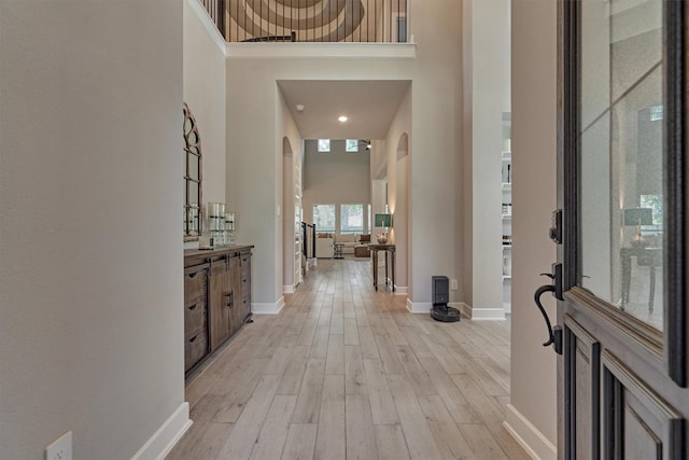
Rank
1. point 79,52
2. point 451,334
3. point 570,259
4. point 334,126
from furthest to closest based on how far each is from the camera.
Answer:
point 334,126 → point 451,334 → point 79,52 → point 570,259

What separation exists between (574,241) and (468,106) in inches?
147

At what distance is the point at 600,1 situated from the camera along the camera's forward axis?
2.30 feet

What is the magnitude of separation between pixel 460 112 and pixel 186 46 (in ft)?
9.96

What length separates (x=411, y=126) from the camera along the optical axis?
434 centimetres

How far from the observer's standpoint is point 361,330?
11.8ft

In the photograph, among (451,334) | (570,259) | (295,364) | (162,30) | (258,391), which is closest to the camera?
(570,259)

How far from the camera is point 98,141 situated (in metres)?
1.17

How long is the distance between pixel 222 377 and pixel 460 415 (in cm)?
154

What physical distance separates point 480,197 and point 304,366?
2690 mm

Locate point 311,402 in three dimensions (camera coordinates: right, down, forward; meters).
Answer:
(-0.19, 1.00, 2.07)

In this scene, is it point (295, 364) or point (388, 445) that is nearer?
point (388, 445)

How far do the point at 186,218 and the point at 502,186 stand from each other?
11.2 feet

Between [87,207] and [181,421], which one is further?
[181,421]

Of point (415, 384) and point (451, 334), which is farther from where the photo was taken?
point (451, 334)

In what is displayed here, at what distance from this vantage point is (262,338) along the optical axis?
3305 mm

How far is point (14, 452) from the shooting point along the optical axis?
2.84 feet

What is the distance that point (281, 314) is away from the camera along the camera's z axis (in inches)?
168

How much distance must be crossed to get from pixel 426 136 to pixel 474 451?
346cm

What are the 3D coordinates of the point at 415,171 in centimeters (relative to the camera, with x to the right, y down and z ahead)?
(85, -70, 430)

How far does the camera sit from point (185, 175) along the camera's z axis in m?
3.23

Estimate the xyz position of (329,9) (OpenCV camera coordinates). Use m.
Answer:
(-0.28, -4.23, 6.84)

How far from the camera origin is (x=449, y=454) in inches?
62.6
